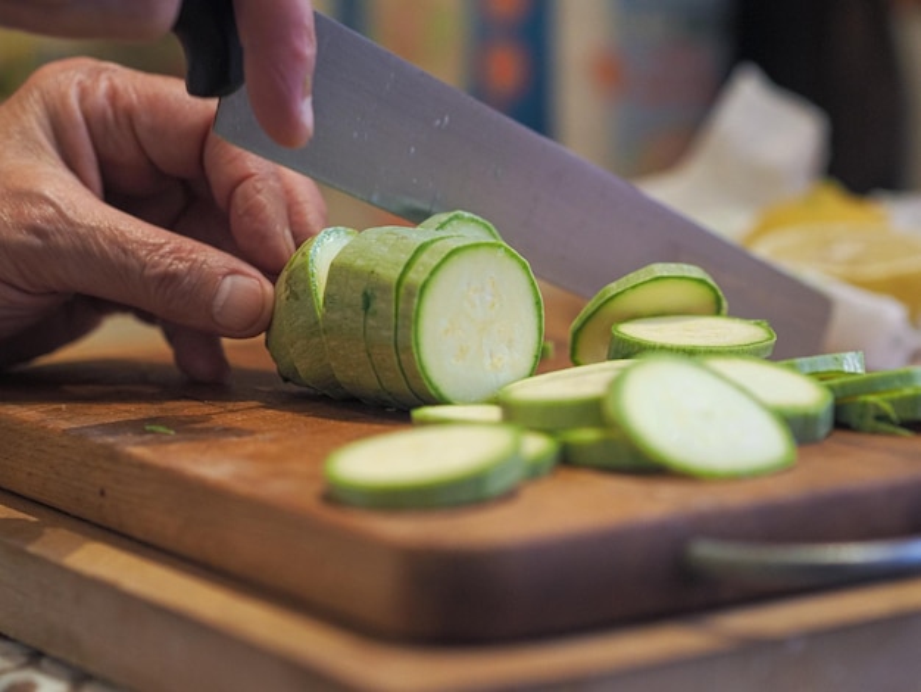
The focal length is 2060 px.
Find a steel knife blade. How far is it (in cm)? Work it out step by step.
Location: (506, 186)
Edge pixels: (242, 89), (824, 318)
Apparent size = √((824 - 242)² + (318 - 89)²) = 625 px
True size ≈ 20.7 cm
Distance = focal length × true size / apparent size = 2060 × 20.7 / 625 = 68.2 cm
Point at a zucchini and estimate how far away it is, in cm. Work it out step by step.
Location: (427, 467)
Edge pixels: (325, 477), (521, 457)
Apparent size = √((521 - 325)² + (477 - 457)²) = 197 px
True size ≈ 4.7 cm
Distance = focal length × true size / apparent size = 2060 × 4.7 / 197 = 49.1 cm
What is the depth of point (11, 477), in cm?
59.9
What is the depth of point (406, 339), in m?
0.573
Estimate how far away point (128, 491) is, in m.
0.543
